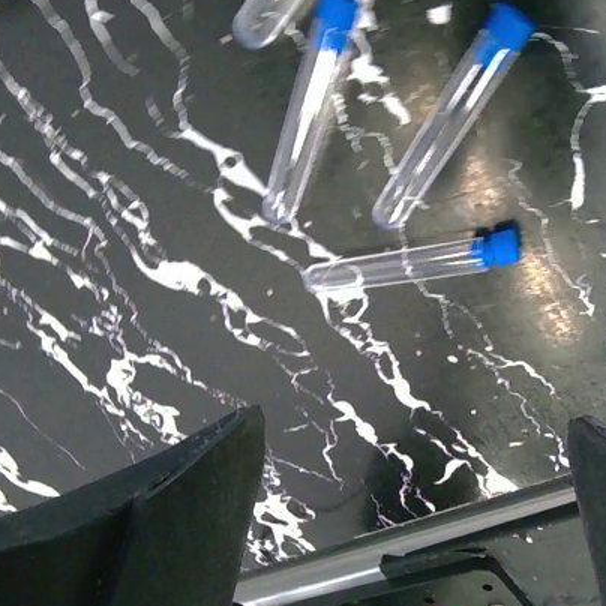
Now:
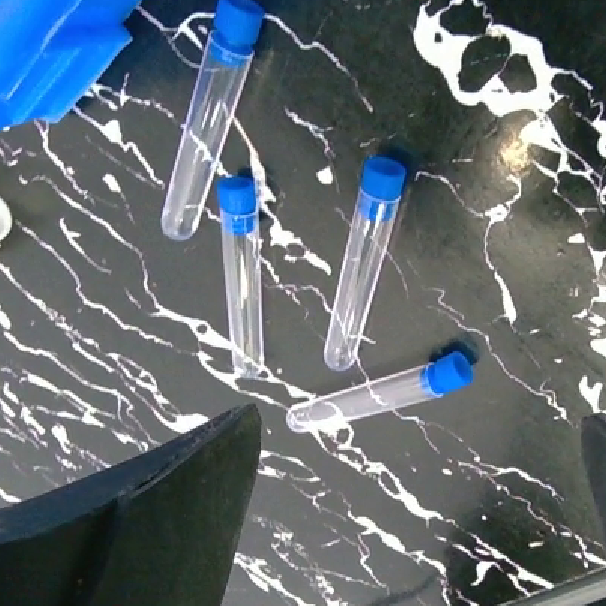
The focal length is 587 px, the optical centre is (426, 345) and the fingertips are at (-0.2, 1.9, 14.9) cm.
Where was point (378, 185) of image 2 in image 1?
[507, 29]
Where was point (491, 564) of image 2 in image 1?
[463, 462]
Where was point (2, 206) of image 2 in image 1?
out of view
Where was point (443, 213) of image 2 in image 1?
[546, 82]
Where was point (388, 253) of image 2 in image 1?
[480, 113]
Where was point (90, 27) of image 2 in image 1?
out of view
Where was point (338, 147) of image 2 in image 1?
out of view
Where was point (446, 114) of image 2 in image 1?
out of view
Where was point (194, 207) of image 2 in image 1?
[275, 16]
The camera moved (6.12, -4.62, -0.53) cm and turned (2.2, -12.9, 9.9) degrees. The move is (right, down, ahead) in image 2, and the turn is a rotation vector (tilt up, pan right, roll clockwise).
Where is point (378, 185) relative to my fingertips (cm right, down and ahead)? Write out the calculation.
Same point in image 1: (507, 29)
Lens distortion: small
Corrected for the turn = (507, 29) rotated by (-2.2, 12.9, -9.9) degrees = (588, 22)
Parallax in x = 588 - 378 = 210 px
Pixels from centre = 588 - 426 = 162 px
Depth = (focal length * move right - pixels from centre * move ahead) / parallax = (587 * 6.12 - 162 * (-0.53)) / 210 = (3592.44 - (-85.86)) / 210 = 3678.3 / 210 = 17.5 cm
Right of the camera = (x - centre x) * depth / focal length = (378 - 426) * 17.5 / 587 = -1.4 cm
Down from the camera = (y - centre y) * depth / focal length = (185 - 345) * 17.5 / 587 = -4.8 cm
Offset = (right, down, depth) - fingertips = (-1.4, -4.8, 17.5) - (-0.2, 1.9, 14.9) = (-1.2, -6.7, 2.6) cm
Between the fingers? no
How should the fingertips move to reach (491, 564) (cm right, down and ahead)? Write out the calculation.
Same point in image 1: (463, 462)
Lens distortion: small
Corrected for the turn = (463, 462) rotated by (-2.2, 12.9, -9.9) degrees = (623, 471)
Parallax in x = 623 - 491 = 132 px
Pixels from centre = 623 - 426 = 197 px
Depth = (focal length * move right - pixels from centre * move ahead) / parallax = (587 * 6.12 - 197 * (-0.53)) / 132 = (3592.44 - (-104.41)) / 132 = 3696.85 / 132 = 28.0 cm
Right of the camera = (x - centre x) * depth / focal length = (491 - 426) * 28.0 / 587 = 3.1 cm
Down from the camera = (y - centre y) * depth / focal length = (564 - 345) * 28.0 / 587 = 10.4 cm
Offset = (right, down, depth) - fingertips = (3.1, 10.4, 28.0) - (-0.2, 1.9, 14.9) = (3.3, 8.5, 13.1) cm
Between the fingers? no
